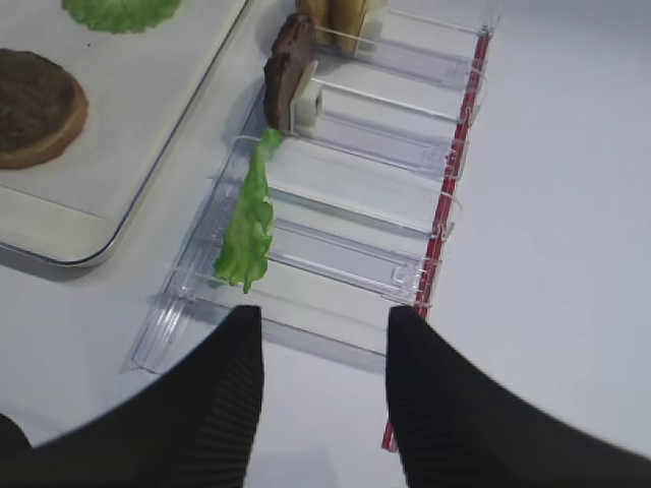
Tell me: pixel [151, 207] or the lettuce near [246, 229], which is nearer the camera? The lettuce near [246, 229].
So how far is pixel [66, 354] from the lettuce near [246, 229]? Around 15.2 cm.
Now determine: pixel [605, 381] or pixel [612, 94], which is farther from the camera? Pixel [612, 94].
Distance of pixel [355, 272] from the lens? Around 37.3 cm.
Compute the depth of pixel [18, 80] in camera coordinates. Around 38.5 cm.
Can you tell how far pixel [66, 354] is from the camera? Around 33.3 cm.
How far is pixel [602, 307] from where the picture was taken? Around 37.2 cm.
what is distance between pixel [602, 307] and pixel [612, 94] Around 21.9 cm.
